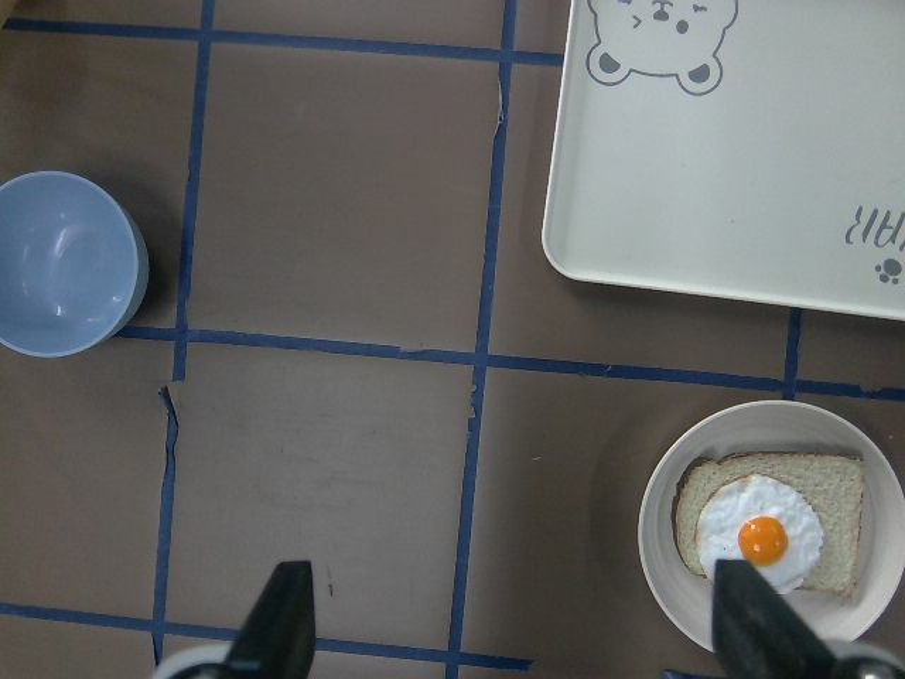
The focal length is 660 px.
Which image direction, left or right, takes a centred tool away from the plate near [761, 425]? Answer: left
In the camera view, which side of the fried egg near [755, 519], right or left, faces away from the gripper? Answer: right
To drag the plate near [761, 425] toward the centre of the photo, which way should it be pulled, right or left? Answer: left
